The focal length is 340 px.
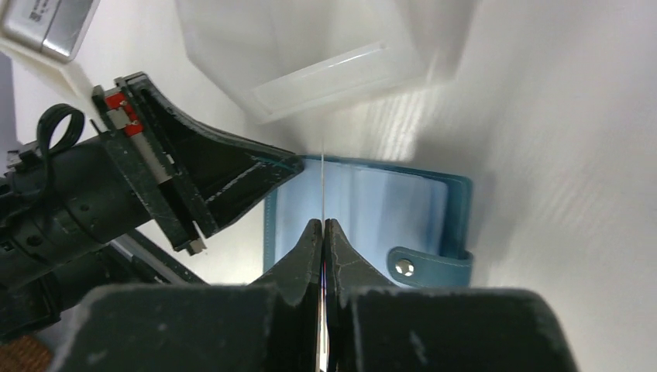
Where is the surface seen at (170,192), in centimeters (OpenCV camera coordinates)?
(-8.8, 0.3, 18.9)

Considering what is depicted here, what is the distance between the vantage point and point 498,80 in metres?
0.184

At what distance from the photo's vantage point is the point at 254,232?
0.984 ft

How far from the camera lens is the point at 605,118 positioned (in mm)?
164

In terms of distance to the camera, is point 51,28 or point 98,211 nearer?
point 51,28

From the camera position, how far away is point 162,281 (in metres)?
0.387

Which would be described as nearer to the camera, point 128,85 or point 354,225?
point 128,85

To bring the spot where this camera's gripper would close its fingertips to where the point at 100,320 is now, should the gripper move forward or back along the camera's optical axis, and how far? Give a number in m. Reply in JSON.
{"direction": "back", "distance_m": 0.117}

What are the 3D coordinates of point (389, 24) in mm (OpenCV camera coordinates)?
(39, -102, 208)

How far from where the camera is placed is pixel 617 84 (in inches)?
6.27

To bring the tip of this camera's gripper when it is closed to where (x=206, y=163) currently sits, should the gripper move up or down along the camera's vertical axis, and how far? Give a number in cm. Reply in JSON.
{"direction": "up", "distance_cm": 3.1}

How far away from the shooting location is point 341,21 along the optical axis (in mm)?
223

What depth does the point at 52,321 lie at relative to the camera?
361mm

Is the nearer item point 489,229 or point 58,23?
point 58,23

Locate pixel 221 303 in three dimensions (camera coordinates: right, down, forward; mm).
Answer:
(-10, 12, 33)

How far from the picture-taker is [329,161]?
0.248 metres

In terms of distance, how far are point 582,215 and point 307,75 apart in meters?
0.168

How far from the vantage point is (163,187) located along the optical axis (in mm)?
186

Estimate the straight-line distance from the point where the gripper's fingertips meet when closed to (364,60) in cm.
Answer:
9.5

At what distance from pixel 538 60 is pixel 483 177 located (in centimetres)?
6.7

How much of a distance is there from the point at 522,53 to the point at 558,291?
0.436 ft

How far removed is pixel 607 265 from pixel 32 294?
492 mm

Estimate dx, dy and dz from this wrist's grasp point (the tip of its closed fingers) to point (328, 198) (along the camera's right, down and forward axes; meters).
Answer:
(0.003, -0.009, 0.104)

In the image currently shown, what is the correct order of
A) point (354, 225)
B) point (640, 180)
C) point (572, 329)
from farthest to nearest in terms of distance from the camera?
point (354, 225), point (572, 329), point (640, 180)

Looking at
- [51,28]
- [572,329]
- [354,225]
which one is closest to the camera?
[51,28]

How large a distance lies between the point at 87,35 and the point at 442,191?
0.421 metres

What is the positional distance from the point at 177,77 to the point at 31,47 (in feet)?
0.599
